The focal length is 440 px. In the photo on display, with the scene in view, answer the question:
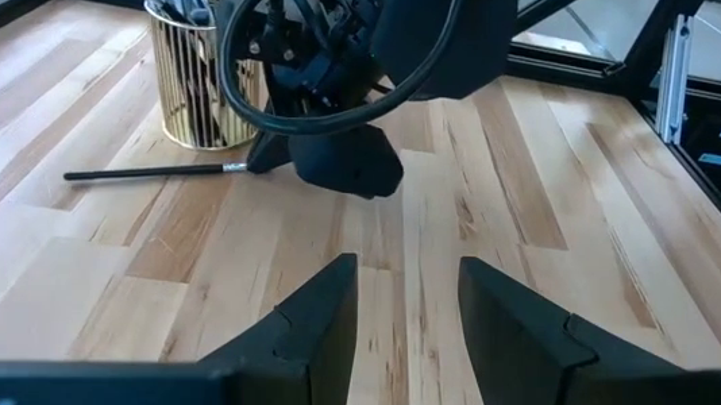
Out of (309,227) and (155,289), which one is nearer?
(155,289)

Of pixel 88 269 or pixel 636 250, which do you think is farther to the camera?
pixel 636 250

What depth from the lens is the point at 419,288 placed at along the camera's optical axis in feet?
0.947

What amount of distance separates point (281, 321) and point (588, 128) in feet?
1.687

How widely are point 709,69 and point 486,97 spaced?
9.723ft

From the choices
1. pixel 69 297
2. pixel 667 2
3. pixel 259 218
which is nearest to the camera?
pixel 69 297

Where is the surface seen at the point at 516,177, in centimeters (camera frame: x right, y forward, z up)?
(14.4, 39.9, 2.3)

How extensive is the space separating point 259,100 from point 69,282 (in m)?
0.192

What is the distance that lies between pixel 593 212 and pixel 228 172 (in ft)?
1.024

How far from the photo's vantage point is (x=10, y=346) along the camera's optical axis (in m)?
0.224

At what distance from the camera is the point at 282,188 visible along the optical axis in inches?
13.39

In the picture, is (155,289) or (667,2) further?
(667,2)

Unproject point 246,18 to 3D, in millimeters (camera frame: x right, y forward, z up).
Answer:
(-60, 231, 97)

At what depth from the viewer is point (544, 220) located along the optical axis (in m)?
0.360

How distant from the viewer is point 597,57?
0.602m

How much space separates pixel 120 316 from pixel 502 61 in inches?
9.39

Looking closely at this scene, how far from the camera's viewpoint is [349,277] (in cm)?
9.0

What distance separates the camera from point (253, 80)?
0.336 m

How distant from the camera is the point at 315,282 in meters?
0.087

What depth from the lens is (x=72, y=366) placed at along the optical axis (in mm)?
35

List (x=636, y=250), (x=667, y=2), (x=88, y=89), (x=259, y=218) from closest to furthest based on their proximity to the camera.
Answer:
(x=259, y=218) < (x=636, y=250) < (x=88, y=89) < (x=667, y=2)

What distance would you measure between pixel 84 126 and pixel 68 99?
47 millimetres

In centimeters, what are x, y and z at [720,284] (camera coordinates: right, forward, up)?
(28.7, 33.4, -6.5)
